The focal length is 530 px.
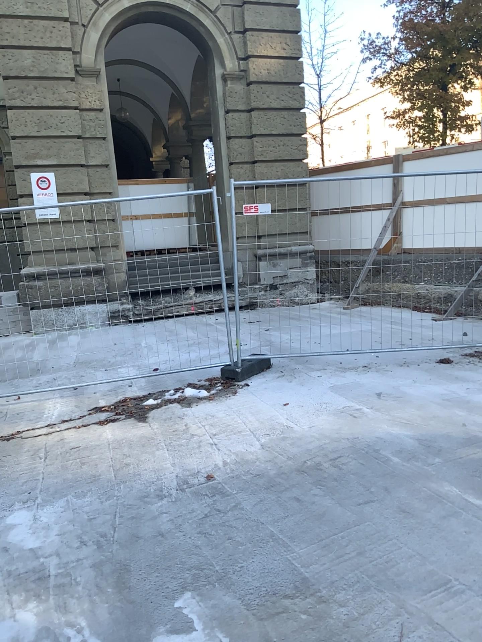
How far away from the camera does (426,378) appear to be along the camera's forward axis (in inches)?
194

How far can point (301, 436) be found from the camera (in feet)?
12.6

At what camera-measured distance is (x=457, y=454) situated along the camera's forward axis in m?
3.29

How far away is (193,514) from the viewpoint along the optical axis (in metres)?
2.93

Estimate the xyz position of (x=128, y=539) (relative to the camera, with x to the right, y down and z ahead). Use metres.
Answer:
(-0.58, 1.16, 2.75)

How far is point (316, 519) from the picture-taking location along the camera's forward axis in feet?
9.05

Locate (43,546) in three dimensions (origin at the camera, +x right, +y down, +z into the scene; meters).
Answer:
(-1.02, 1.21, 2.76)

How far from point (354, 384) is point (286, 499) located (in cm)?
217

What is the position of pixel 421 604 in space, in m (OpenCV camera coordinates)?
(0.70, 1.13, 2.06)

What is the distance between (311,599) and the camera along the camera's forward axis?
217cm

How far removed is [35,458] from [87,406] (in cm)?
108

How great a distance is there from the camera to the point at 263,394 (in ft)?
16.3

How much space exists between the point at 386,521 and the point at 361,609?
64 centimetres

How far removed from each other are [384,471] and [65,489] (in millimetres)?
1988

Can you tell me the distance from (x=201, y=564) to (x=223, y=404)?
92.4 inches

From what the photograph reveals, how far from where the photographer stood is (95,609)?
2.25 metres

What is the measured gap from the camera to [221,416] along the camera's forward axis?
447cm
